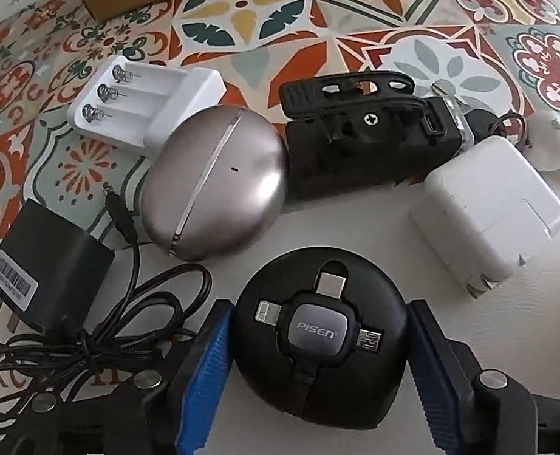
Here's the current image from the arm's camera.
Prompt: Need depth of pixel (x=184, y=58) from the camera. Roughly is fine.
Response: 19 cm

Prompt: Need depth of pixel (x=209, y=144) from the camera. Roughly is fine.
Response: 13 cm

Prompt: Need depth of pixel (x=315, y=64) from the camera. Roughly is fine.
Response: 18 cm

